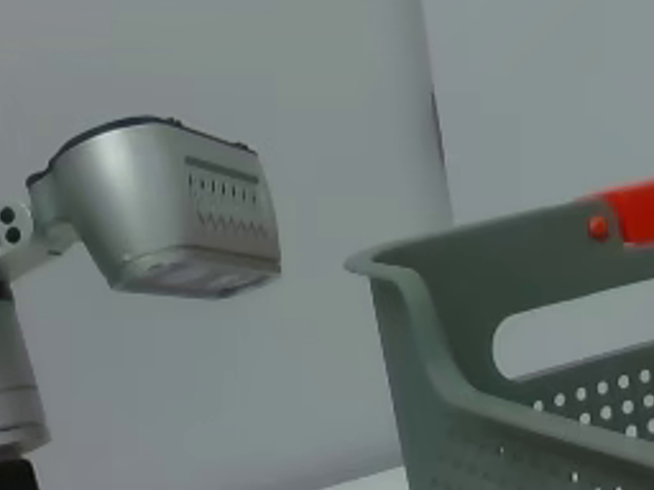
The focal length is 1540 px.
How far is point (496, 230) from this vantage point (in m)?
0.59

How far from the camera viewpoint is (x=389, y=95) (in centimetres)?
97.5

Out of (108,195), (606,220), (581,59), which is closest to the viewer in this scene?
(108,195)

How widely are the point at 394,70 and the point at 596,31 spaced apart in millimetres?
180

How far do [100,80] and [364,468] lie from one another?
0.969 ft

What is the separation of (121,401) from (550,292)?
0.40m

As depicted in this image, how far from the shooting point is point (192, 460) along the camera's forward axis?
0.95m

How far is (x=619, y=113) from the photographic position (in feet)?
2.70

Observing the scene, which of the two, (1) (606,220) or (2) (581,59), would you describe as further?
(2) (581,59)

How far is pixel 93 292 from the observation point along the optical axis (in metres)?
0.92

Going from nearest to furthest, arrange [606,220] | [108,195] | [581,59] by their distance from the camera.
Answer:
[108,195] → [606,220] → [581,59]

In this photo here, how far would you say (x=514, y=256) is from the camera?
0.60m

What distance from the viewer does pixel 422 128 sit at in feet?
3.23

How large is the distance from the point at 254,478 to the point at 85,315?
14.8cm

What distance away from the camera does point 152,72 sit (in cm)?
92.4

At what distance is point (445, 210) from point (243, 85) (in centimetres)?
15.7

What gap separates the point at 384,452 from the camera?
99.0cm

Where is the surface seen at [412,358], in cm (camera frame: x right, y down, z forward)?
(2.8, 3.7, 50.7)

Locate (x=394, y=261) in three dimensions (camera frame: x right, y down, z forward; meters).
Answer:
(0.025, 0.006, 0.563)

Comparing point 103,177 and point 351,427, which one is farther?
point 351,427

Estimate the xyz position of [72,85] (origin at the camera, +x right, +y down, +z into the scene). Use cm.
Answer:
(-15.1, -9.5, 91.0)

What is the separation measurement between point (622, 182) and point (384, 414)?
243mm
